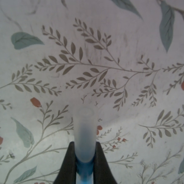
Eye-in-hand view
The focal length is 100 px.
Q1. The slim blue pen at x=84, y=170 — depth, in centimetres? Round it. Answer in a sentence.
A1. From the look of it, the slim blue pen at x=84, y=170 is 7 cm from the camera.

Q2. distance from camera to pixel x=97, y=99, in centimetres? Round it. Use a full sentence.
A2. The distance between the camera and pixel x=97, y=99 comes out to 10 cm.

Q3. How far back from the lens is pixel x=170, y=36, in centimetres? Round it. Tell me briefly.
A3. Along the camera's viewing axis, pixel x=170, y=36 is 10 cm out.

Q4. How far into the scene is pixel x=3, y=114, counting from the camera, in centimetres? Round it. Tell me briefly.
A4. The depth of pixel x=3, y=114 is 9 cm.

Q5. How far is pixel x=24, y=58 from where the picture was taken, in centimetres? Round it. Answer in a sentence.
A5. Relative to the camera, pixel x=24, y=58 sits at a depth of 8 cm.

